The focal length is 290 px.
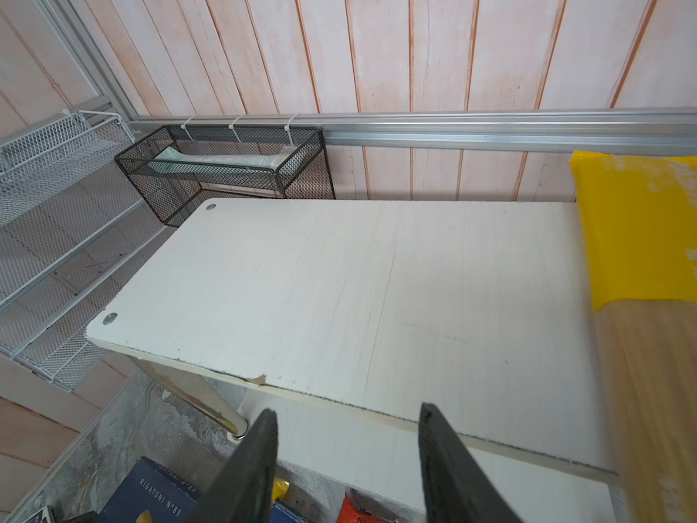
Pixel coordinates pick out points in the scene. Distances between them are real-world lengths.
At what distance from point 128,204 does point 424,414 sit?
0.746 metres

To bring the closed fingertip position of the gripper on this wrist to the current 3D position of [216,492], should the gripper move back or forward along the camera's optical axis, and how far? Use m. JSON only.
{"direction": "back", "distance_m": 0.033}

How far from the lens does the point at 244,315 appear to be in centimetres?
23.8

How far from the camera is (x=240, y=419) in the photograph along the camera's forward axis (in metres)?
0.441

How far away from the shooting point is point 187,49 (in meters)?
0.451

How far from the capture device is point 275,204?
34.4cm

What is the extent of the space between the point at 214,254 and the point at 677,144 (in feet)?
1.460

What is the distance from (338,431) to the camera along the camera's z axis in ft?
1.420

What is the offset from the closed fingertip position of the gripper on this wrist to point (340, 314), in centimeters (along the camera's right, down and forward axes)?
(-0.4, -1.1, 12.6)

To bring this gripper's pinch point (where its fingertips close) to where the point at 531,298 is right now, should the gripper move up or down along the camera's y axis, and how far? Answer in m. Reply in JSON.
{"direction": "up", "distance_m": 0.025}

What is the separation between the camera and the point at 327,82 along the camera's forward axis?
40.3 cm

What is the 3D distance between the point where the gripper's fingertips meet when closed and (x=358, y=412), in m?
0.091

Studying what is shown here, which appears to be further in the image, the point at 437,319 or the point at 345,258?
the point at 345,258

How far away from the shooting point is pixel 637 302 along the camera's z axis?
164mm

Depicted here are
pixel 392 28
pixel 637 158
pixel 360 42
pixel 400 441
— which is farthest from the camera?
pixel 400 441

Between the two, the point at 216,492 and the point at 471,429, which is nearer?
the point at 216,492

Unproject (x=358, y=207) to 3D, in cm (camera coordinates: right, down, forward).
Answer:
(0.9, -5.4, 31.0)

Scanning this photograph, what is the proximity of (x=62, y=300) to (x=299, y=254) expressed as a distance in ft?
1.855

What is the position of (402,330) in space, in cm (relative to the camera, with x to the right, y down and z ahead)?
(3.7, 4.4, 20.3)

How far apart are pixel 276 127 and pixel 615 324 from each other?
1.369 ft

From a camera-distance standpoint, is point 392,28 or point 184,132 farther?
point 184,132

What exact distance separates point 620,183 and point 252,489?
0.954ft

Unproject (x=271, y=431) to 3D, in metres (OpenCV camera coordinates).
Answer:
(-0.022, 0.044, 0.082)

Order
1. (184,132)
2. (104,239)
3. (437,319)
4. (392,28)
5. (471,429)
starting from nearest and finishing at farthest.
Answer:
(471,429), (437,319), (392,28), (184,132), (104,239)

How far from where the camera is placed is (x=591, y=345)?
0.175 m

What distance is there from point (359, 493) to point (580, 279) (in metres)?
0.412

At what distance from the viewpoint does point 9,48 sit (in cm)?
43.4
